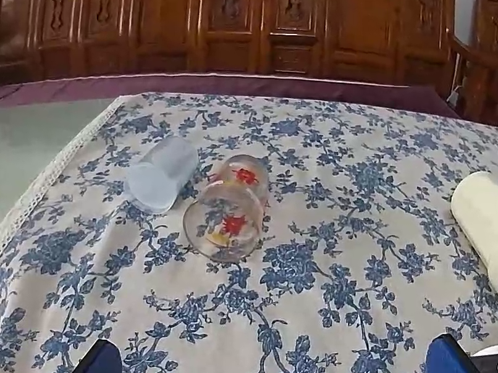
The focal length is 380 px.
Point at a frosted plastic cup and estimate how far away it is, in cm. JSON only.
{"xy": [160, 175], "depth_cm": 36.8}
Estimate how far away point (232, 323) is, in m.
0.282
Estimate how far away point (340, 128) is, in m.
0.600
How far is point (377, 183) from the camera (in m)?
0.466
